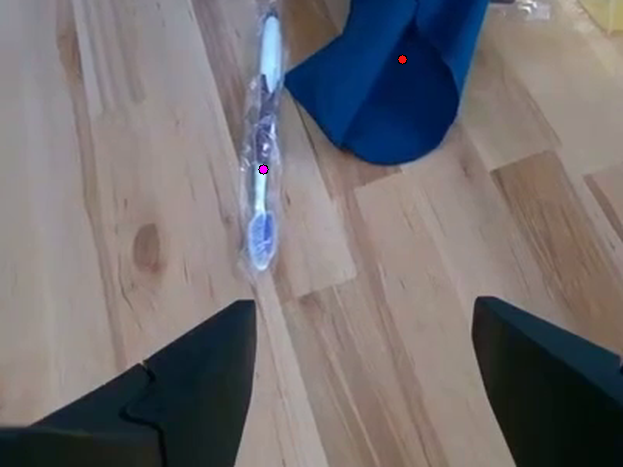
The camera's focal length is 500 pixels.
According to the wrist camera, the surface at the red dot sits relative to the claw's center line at 1.8 inches up.
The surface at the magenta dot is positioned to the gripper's left.
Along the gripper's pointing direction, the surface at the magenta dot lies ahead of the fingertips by 7.5 inches.
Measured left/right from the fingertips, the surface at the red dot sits 1.3 inches to the right.
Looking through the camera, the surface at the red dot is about 11.7 inches away.
